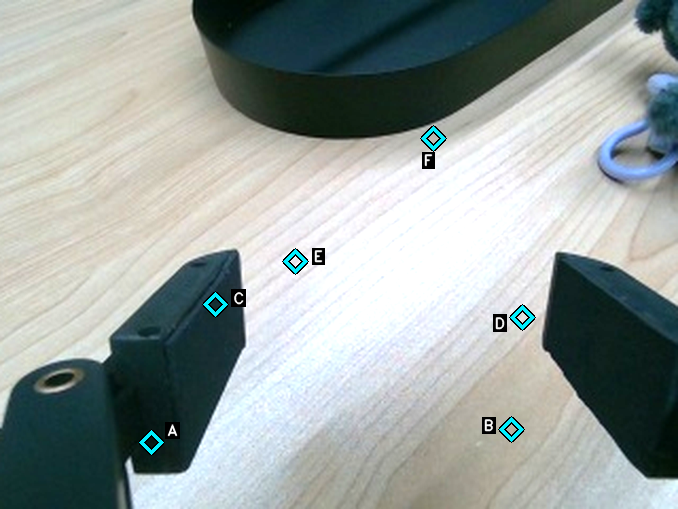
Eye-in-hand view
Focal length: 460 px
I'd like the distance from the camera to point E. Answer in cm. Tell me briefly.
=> About 16.1 cm from the camera.
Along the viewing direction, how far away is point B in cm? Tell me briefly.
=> The camera is 12.2 cm from point B.
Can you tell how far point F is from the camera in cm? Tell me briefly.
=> Roughly 19.4 cm from the viewpoint.
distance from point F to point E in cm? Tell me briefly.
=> Around 8.3 cm.
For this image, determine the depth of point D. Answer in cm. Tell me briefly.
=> I'd estimate 14.2 cm.
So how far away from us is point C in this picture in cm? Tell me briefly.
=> It's 8.3 cm away.
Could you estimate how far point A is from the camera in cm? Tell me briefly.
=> 7.1 cm.
